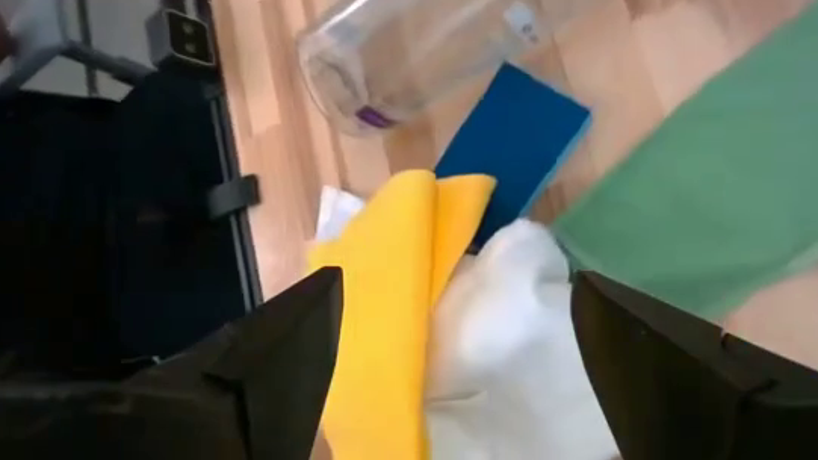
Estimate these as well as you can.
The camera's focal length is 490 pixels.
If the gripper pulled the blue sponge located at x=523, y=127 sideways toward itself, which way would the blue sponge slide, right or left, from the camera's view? left
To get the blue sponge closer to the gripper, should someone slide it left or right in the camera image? left
